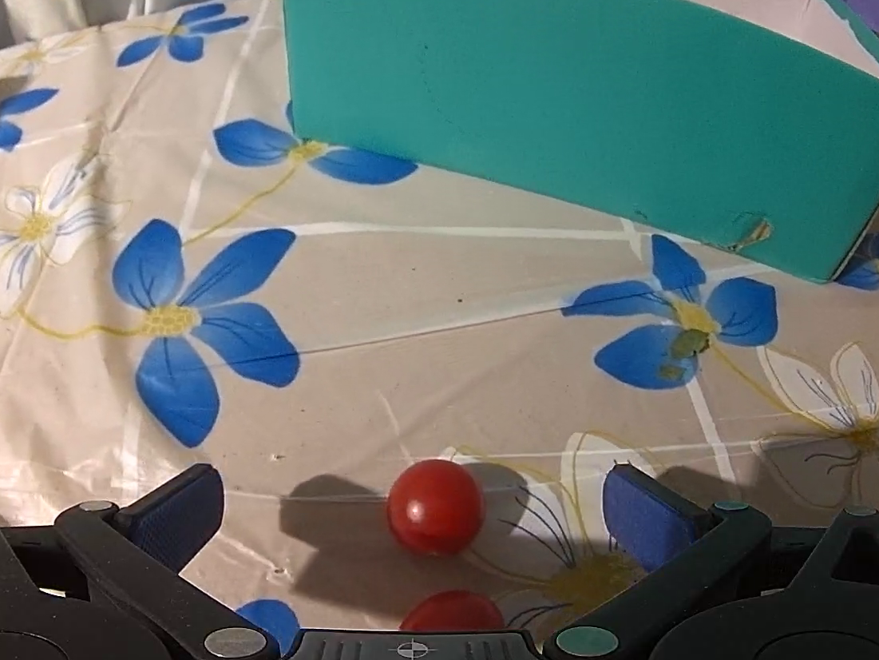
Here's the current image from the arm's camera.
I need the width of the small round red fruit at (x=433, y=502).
2.7 cm
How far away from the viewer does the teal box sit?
20.7 cm
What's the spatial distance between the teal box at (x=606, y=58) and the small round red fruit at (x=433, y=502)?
17.4 cm
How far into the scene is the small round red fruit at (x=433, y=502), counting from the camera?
15.3 cm
